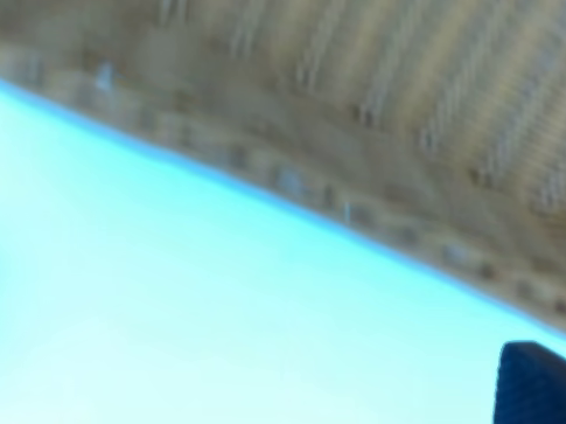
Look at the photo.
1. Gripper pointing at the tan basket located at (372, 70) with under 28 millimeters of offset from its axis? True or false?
False
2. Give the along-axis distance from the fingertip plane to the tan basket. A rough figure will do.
127 millimeters
